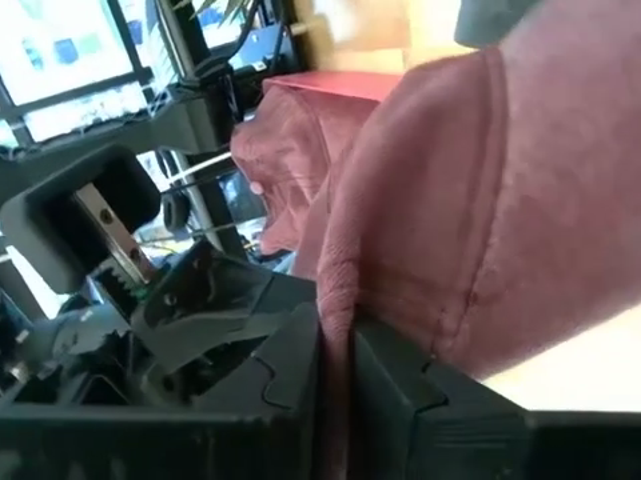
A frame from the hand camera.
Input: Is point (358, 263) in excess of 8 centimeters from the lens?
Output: Yes.
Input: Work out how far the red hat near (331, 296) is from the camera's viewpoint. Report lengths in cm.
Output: Approximately 9.4 centimeters.
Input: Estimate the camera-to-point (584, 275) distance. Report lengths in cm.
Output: It's roughly 11.3 centimeters from the lens.
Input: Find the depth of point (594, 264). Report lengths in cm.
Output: Its depth is about 11.3 centimeters.
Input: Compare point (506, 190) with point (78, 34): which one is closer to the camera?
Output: Point (506, 190) is nearer the lens.
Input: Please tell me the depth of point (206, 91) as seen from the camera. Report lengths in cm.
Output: Depth: 44.8 centimeters.
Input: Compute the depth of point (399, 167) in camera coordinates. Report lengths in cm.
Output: Estimated at 10.6 centimeters.
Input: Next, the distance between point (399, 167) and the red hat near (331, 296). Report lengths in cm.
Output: I'd say 3.6 centimeters.
